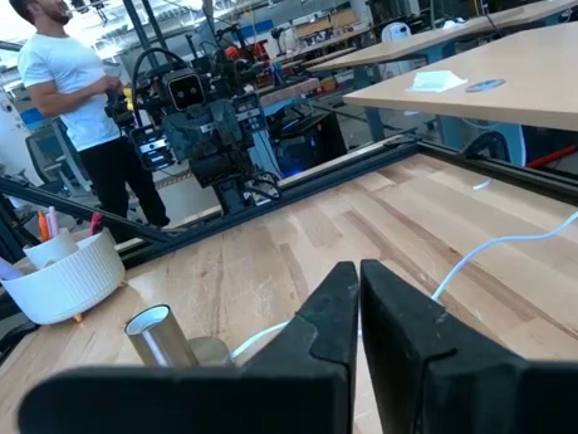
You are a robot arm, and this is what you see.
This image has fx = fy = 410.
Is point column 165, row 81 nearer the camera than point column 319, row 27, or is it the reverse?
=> point column 165, row 81
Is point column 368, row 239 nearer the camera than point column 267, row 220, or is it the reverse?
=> point column 368, row 239
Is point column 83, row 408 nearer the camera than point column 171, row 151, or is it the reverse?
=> point column 83, row 408
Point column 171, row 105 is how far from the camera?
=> 0.578 metres
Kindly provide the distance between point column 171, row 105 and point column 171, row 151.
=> 0.064 metres
